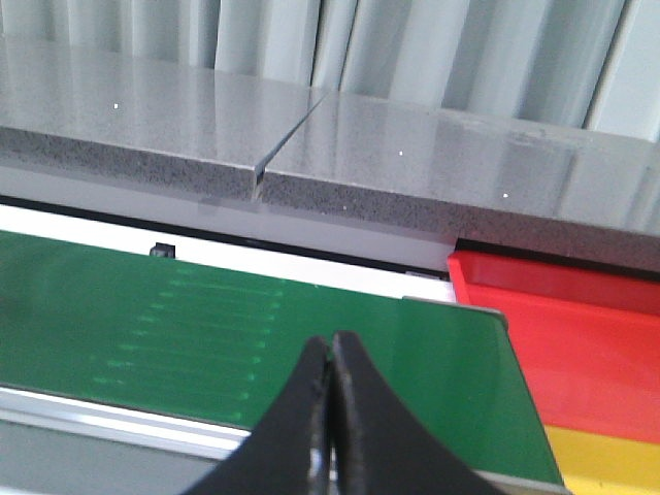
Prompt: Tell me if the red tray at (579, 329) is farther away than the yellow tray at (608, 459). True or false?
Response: true

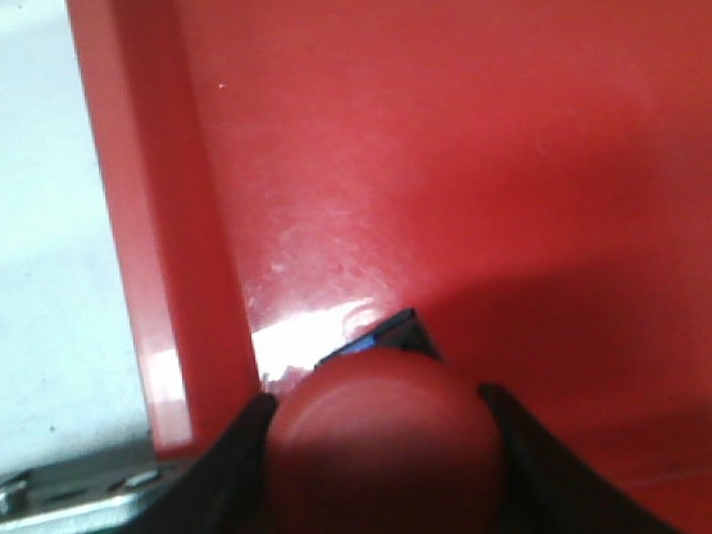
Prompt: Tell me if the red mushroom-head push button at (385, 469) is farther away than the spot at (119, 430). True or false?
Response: false

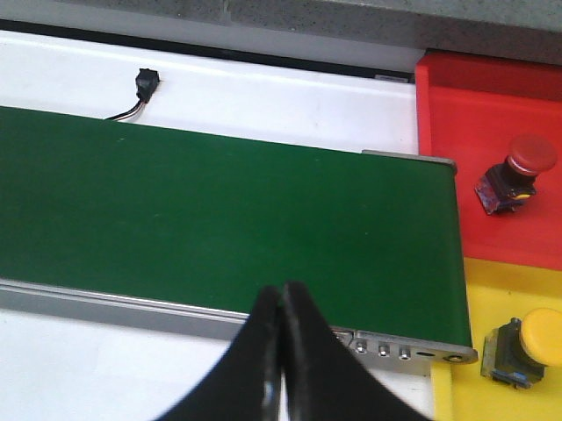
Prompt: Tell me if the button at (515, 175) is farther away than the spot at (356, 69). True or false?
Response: false

